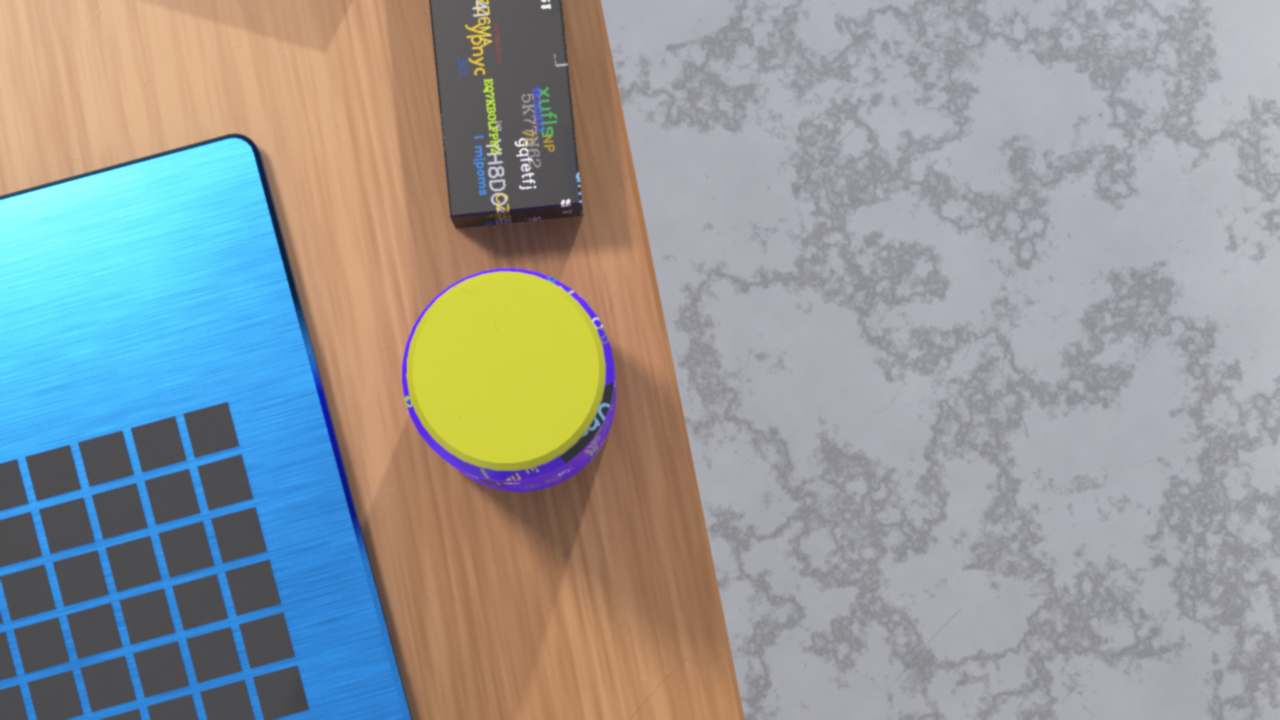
Work out how far the jar at column 510, row 379 is from the camera's viewpoint. Answer in meters.
Answer: 1.10 m
distance from camera to the spot at pixel column 1169, row 709 (meters)?
Answer: 2.04 m
Measure how far the jar at column 510, row 379 and the spot at pixel column 315, row 401 are from each other. Answer in meters.
Answer: 0.14 m
How far back from the lens is the spot at pixel column 163, row 497 (meters)?
Answer: 1.22 m
